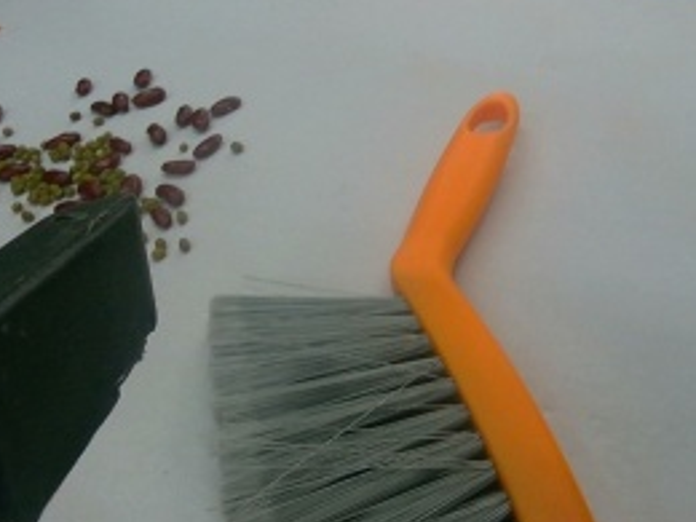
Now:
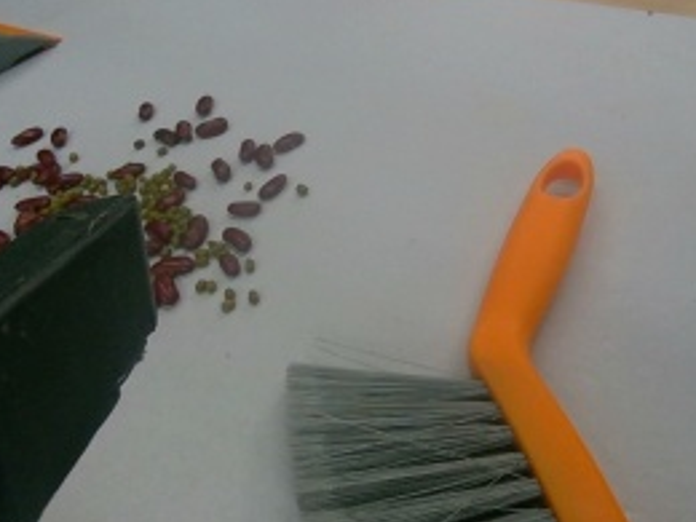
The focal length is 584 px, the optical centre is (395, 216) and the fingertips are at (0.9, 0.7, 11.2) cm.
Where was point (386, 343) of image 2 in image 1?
[314, 276]
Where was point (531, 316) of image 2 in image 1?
[455, 239]
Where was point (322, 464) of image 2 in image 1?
[242, 381]
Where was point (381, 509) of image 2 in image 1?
[300, 417]
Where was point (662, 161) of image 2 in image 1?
[590, 104]
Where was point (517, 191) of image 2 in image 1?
[446, 133]
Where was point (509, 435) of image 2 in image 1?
[428, 342]
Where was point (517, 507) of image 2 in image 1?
[436, 408]
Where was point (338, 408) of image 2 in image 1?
[260, 330]
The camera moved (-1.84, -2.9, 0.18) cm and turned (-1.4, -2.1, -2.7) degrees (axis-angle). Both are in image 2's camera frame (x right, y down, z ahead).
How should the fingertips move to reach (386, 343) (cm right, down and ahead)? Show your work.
Match in image 1: (314, 276)
Lens distortion: small
Without the rotation = (314, 276) rotated by (1.4, 2.1, 2.7) degrees = (333, 258)
Disparity in y = 258 - 343 = -85 px
Pixels from centre = 258 - 216 = 42 px
Depth = (focal length * move down - pixels from centre * move ahead) / disparity = (584 * (-2.9) - 42 * 0.18) / (-85) = (-1693.6 - 7.56) / (-85) = -1701.16 / (-85) = 20.0 cm
Right of the camera = (x - centre x) * depth / focal length = (386 - 395) * 20.0 / 584 = -0.3 cm
Down from the camera = (y - centre y) * depth / focal length = (343 - 216) * 20.0 / 584 = 4.3 cm
From the fingertips = (right, down, depth) - fingertips = (-0.3, 4.3, 20.0) - (0.9, 0.7, 11.2) = (-1.2, 3.6, 8.8) cm
If I closed now, would that point be between the fingertips? no
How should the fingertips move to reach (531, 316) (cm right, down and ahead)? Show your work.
Match in image 1: (455, 239)
Lens distortion: small
Without the rotation = (455, 239) rotated by (1.4, 2.1, 2.7) degrees = (476, 228)
Disparity in y = 228 - 316 = -88 px
Pixels from centre = 228 - 216 = 12 px
Depth = (focal length * move down - pixels from centre * move ahead) / disparity = (584 * (-2.9) - 12 * 0.18) / (-88) = (-1693.6 - 2.16) / (-88) = -1695.76 / (-88) = 19.3 cm
Right of the camera = (x - centre x) * depth / focal length = (531 - 395) * 19.3 / 584 = 4.5 cm
Down from the camera = (y - centre y) * depth / focal length = (316 - 216) * 19.3 / 584 = 3.3 cm
From the fingertips = (right, down, depth) - fingertips = (4.5, 3.3, 19.3) - (0.9, 0.7, 11.2) = (3.6, 2.6, 8.1) cm
If I closed now, would that point be between the fingertips? no
